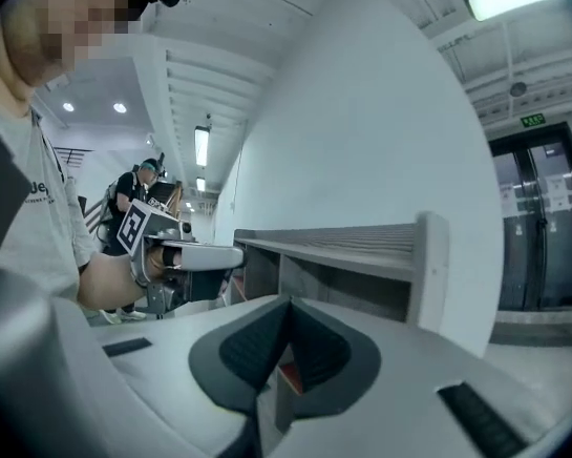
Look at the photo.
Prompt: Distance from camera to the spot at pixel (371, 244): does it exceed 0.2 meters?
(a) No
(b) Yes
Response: (b)

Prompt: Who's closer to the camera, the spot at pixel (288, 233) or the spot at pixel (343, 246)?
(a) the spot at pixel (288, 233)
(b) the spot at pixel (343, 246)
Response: (b)

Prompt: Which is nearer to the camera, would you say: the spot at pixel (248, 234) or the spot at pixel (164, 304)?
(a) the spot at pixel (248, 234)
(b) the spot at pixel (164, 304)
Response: (b)

